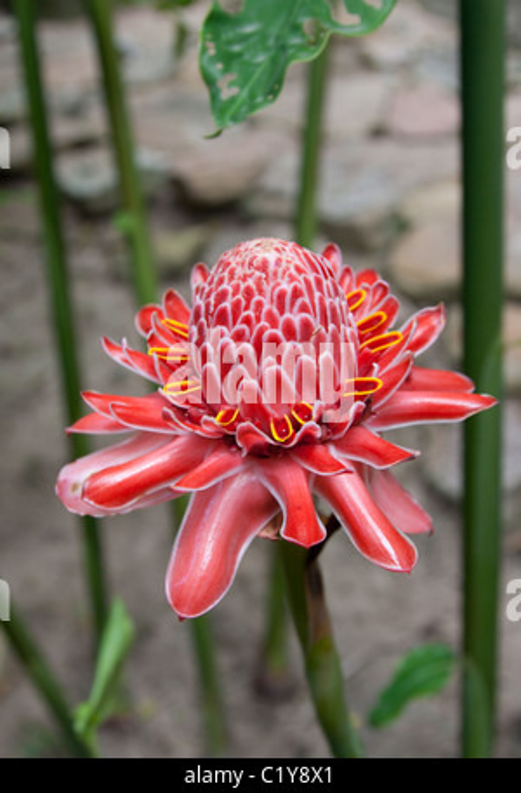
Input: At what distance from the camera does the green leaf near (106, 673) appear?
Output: Maybe 23.5 in.
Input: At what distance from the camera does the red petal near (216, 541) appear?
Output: Maybe 19.3 in.
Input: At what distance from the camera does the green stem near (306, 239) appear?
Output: Maybe 33.6 in.
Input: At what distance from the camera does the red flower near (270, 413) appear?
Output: Maybe 19.7 in.
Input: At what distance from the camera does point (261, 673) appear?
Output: Maybe 43.1 in.
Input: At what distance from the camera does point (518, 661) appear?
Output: Maybe 41.5 in.
